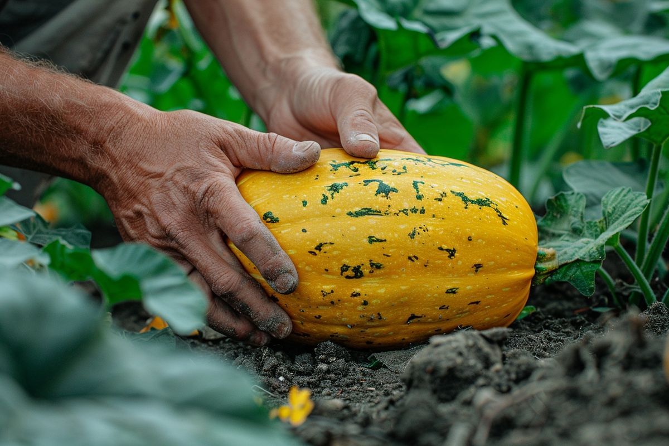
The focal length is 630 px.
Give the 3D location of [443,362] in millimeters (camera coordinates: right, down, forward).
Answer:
(211, 271, 1216)

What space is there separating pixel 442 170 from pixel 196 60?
86.4 inches

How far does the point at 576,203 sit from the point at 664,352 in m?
0.97

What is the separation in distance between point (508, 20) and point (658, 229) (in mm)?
1265

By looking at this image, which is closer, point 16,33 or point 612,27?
point 16,33

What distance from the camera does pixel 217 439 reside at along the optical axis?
2.46 feet

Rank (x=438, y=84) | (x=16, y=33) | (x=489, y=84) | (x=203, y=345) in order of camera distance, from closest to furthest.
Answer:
(x=203, y=345), (x=16, y=33), (x=438, y=84), (x=489, y=84)

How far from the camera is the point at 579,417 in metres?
0.92

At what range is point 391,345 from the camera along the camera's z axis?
183cm

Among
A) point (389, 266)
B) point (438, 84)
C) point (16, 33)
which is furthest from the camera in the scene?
point (438, 84)

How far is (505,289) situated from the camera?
178cm

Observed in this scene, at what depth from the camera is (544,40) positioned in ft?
8.74

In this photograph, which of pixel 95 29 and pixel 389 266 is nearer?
pixel 389 266

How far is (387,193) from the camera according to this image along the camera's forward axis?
5.63 ft

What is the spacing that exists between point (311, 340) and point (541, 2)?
2919 mm

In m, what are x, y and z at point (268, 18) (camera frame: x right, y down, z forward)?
(-0.28, -0.88, 2.70)

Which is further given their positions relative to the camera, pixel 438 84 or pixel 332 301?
pixel 438 84

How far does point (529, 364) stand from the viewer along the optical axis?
121 cm

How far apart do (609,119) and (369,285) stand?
879mm

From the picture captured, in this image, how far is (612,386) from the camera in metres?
0.95

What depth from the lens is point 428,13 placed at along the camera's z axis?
3041 mm

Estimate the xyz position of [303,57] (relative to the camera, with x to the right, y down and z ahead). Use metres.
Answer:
(-0.13, -0.66, 2.51)

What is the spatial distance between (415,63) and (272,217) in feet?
5.03
